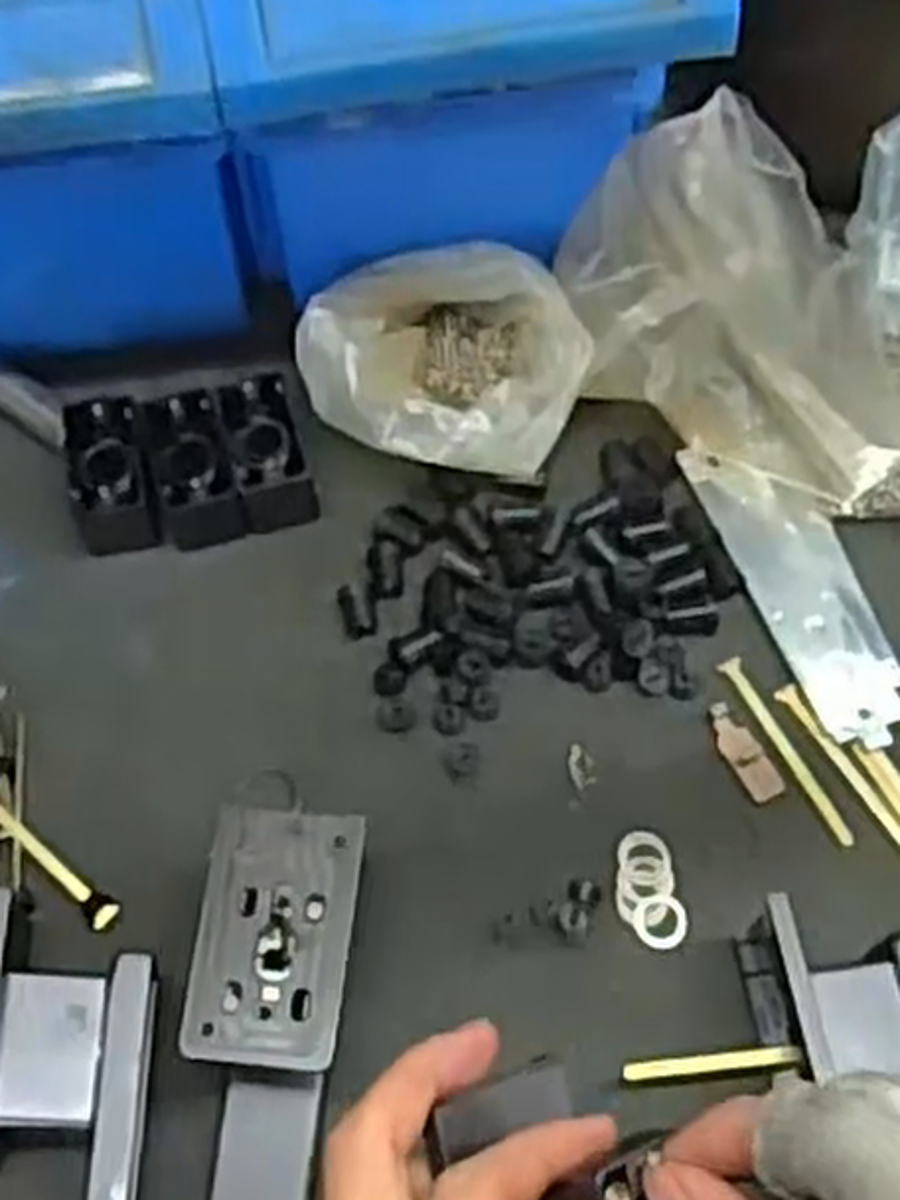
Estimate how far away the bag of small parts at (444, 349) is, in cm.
56.4
